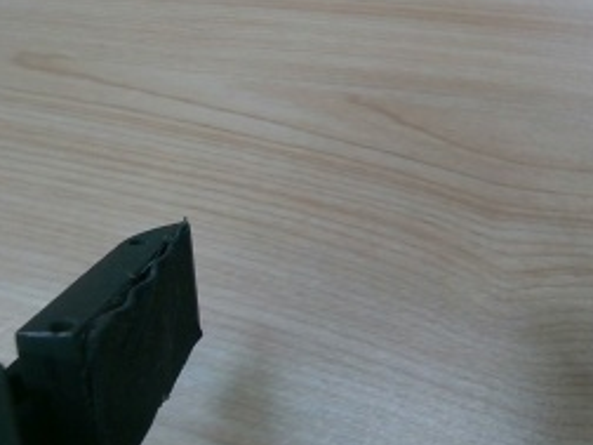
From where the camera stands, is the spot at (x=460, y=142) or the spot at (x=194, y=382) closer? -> spot at (x=194, y=382)
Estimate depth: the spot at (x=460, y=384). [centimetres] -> 10.7
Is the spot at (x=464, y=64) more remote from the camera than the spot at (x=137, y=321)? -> yep
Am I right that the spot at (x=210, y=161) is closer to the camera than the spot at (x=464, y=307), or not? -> nope
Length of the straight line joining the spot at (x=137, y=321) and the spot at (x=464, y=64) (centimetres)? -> 12.4
